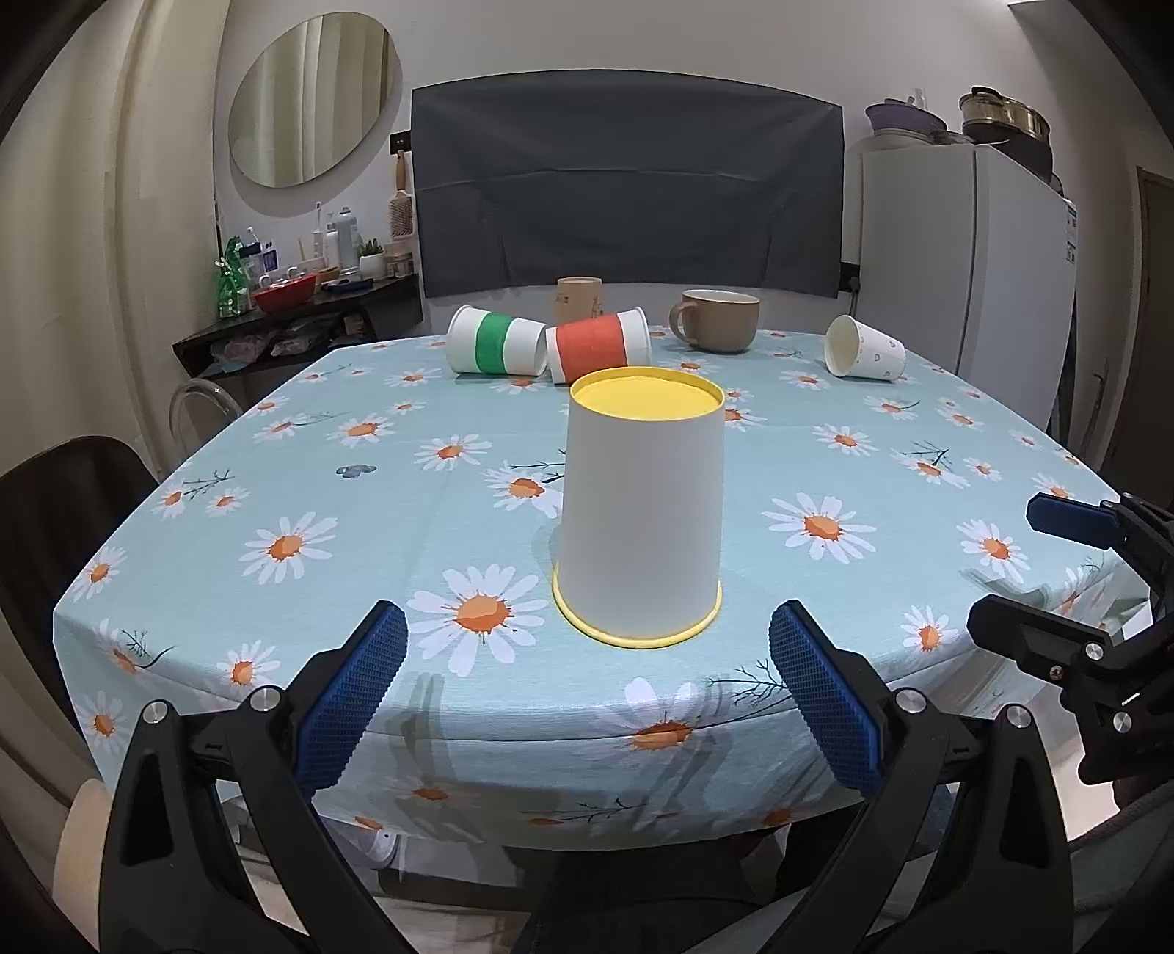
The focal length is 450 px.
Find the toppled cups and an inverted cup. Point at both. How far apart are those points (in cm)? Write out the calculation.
Toppled cups: pixel (592, 348), depth: about 38.6 cm
Inverted cup: pixel (643, 514), depth: about 14.3 cm
Difference in the image plane: about 12.6 cm
Depth difference = 38.6 - 14.3 = 24.3 cm
Straight-line distance = sqrt(difference in the image plane^2 + depth difference^2) = sqrt(12.6^2 + 24.3^2) = 27.4 cm
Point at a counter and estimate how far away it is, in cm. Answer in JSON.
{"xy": [221, 529], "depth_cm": 22.4}
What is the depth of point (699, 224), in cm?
99.9
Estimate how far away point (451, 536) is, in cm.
22.5
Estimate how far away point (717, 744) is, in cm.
15.1
